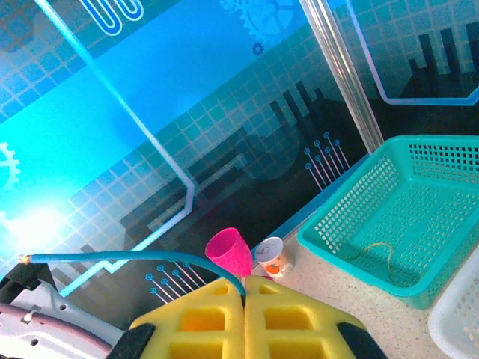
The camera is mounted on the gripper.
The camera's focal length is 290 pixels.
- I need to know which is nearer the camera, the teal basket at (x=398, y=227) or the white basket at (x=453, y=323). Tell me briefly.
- The white basket sits closer.
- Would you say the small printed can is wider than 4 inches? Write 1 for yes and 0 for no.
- 0
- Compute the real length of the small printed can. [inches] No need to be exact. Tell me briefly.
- About 4 inches.
